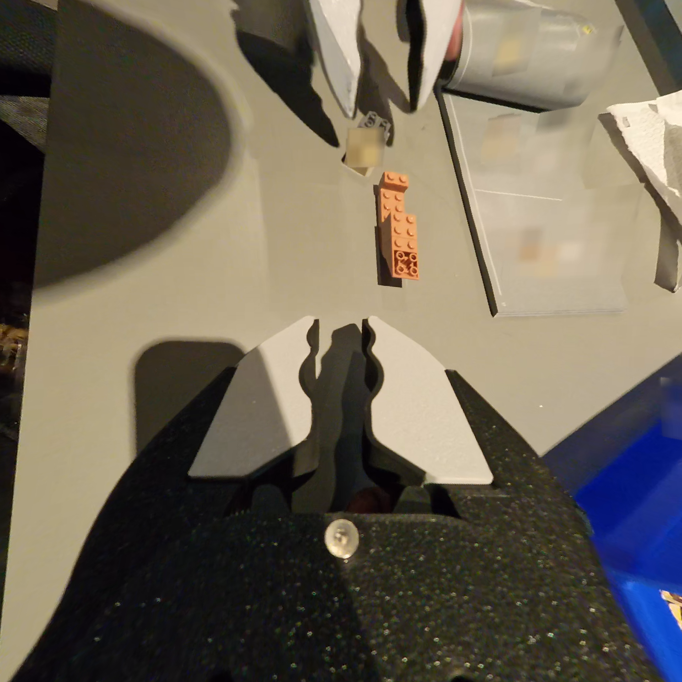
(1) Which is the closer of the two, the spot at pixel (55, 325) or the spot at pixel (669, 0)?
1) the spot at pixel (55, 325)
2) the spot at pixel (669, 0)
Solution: 1
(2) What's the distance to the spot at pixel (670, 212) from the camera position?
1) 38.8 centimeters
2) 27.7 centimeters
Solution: 2
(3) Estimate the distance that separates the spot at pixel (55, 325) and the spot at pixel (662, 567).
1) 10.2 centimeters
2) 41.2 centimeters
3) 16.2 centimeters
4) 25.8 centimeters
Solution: 4
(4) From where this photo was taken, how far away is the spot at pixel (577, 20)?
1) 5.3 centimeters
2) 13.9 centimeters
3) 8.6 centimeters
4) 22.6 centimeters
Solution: 4
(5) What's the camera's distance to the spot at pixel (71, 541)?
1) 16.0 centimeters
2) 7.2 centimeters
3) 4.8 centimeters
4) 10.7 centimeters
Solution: 4
